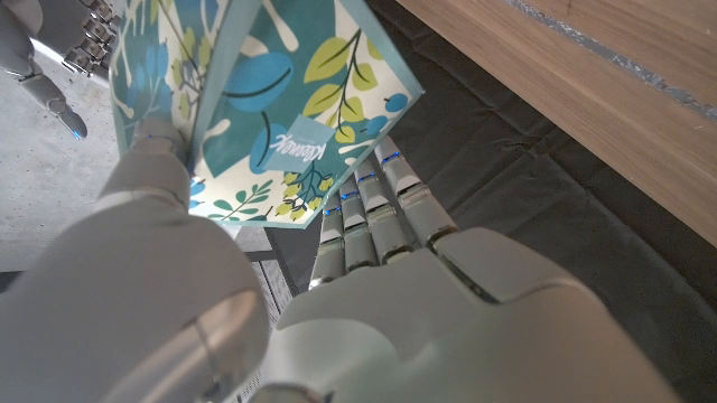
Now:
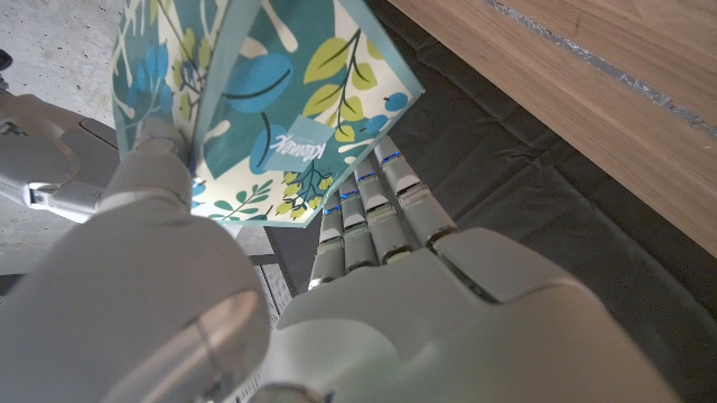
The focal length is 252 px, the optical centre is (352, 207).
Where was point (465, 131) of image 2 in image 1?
[460, 121]
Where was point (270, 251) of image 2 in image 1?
[269, 248]
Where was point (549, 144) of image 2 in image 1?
[544, 132]
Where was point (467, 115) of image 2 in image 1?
[462, 105]
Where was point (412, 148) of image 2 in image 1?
[408, 140]
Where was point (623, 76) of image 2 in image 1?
[615, 57]
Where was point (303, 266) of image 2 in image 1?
[300, 260]
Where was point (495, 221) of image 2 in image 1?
[491, 210]
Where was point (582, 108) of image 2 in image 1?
[575, 93]
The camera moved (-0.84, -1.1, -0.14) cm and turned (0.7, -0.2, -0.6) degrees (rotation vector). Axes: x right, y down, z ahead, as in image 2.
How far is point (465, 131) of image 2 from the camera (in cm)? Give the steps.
Same point in image 1: (460, 121)
Lens distortion: small
Without the rotation = (460, 121) rotated by (-0.7, 0.2, 0.6) degrees = (461, 125)
Disparity in y = 125 - 131 = -6 px, too small to triangulate
Estimated depth ~ 60.5 cm
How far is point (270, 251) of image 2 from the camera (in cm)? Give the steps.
Same point in image 1: (269, 248)
Lens distortion: small
Without the rotation = (269, 248) rotated by (-0.7, 0.2, 0.6) degrees = (269, 250)
Disparity in x = 269 - 270 = -1 px, too small to triangulate
Estimated depth ~ 185.4 cm
